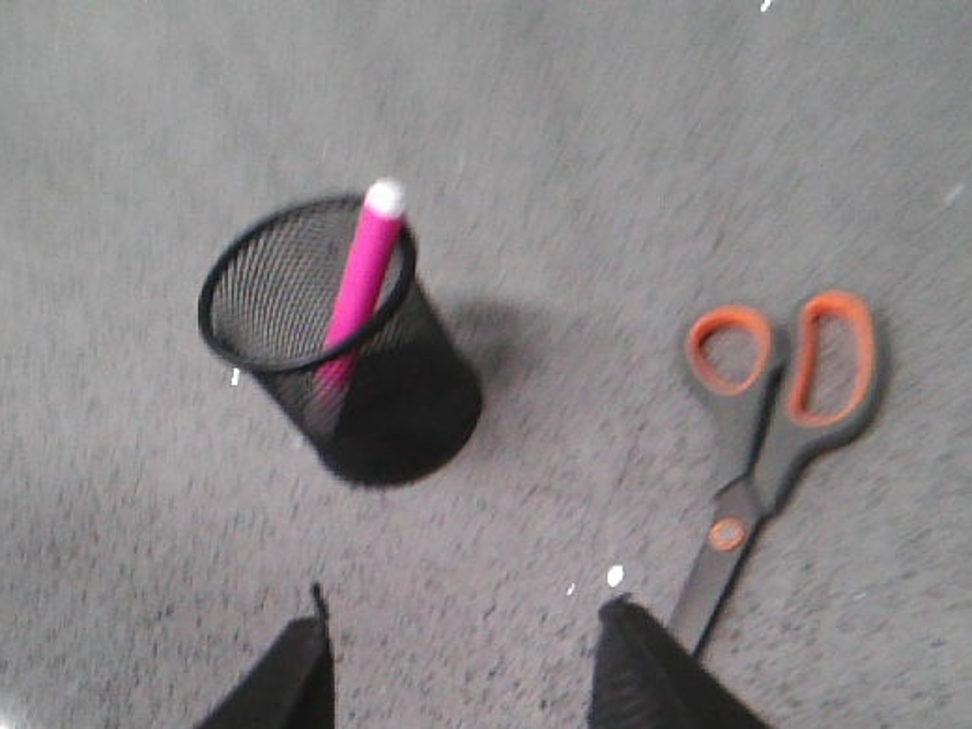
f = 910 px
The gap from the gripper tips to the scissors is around 10.2 inches.
